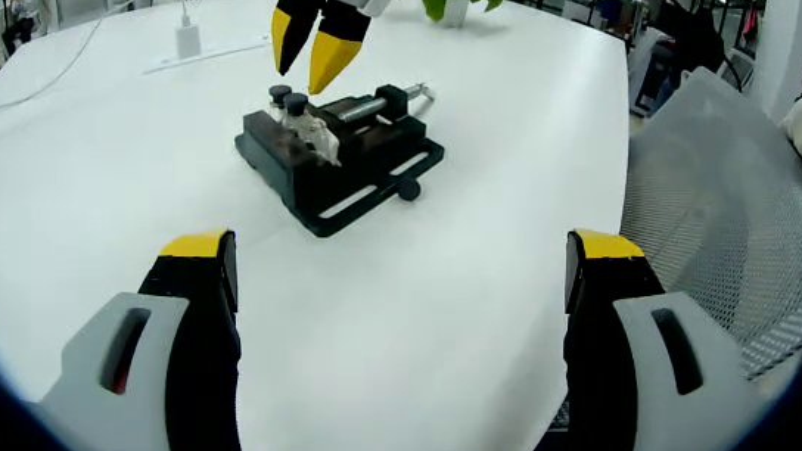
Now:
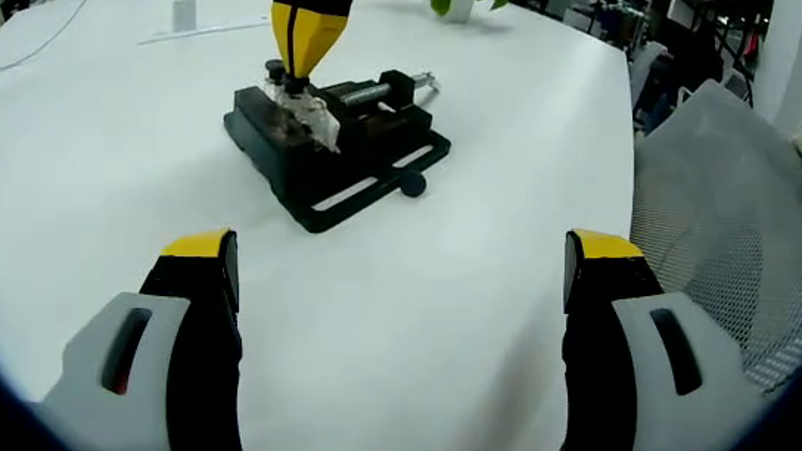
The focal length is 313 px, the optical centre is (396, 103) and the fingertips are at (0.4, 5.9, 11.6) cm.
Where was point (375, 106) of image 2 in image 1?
[373, 119]
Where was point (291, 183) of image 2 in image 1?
[299, 195]
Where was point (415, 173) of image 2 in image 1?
[410, 179]
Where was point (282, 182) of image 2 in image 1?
[292, 194]
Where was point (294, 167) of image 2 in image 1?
[301, 180]
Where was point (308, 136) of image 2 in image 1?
[312, 152]
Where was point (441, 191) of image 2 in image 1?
[437, 195]
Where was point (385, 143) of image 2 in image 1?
[383, 154]
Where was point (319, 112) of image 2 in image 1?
[319, 131]
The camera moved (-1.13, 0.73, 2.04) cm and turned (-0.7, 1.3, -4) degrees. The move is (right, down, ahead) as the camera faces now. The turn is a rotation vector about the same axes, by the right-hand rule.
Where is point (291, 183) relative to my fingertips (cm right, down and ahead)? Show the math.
In image 1: (299, 195)
Lens distortion: small
With the camera's turn undone = (299, 195) rotated by (0.7, -1.3, 4) degrees = (285, 184)
Parallax in x = 285 - 291 = -6 px, too small to triangulate
Depth: about 17.3 cm
Right of the camera: about -6.2 cm
Down from the camera: about 4.7 cm
Offset = (right, down, depth) - fingertips = (-6.2, 4.7, 17.3) - (0.4, 5.9, 11.6) = (-6.6, -1.2, 5.7) cm
Between the fingers? no
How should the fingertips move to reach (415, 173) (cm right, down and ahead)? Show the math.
In image 1: (410, 179)
Lens distortion: small
With the camera's turn undone = (410, 179) rotated by (0.7, -1.3, 4) degrees = (398, 175)
Parallax in x = 398 - 415 = -17 px
Pixels from centre = 398 - 396 = 2 px
Depth = (focal length * move right - pixels from centre * move ahead) / parallax = (313 * (-1.13) - 2 * 2.04) / (-17) = (-353.69 - 4.08) / (-17) = -357.77 / (-17) = 21.0 cm
Right of the camera = (x - centre x) * depth / focal length = (415 - 396) * 21.0 / 313 = 1.3 cm
Down from the camera = (y - centre y) * depth / focal length = (173 - 103) * 21.0 / 313 = 4.7 cm
Offset = (right, down, depth) - fingertips = (1.3, 4.7, 21.0) - (0.4, 5.9, 11.6) = (0.9, -1.2, 9.4) cm
Between the fingers? no
